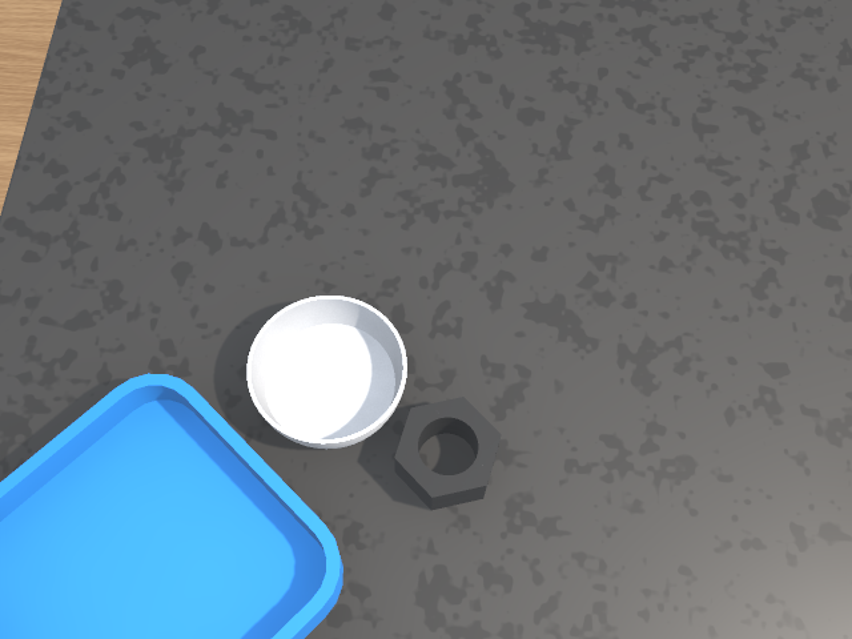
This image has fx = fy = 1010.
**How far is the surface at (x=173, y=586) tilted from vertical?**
about 90°

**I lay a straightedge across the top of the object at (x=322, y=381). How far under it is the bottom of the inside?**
about 1.8 cm

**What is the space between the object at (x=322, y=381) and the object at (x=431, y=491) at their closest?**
about 0.6 cm

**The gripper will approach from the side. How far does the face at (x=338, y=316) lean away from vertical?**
about 15°

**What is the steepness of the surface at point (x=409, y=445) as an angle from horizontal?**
about 0°

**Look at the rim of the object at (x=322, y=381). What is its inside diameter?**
about 6.3 cm

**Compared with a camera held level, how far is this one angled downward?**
about 65°

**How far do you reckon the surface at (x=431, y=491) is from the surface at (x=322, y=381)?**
about 7.4 cm

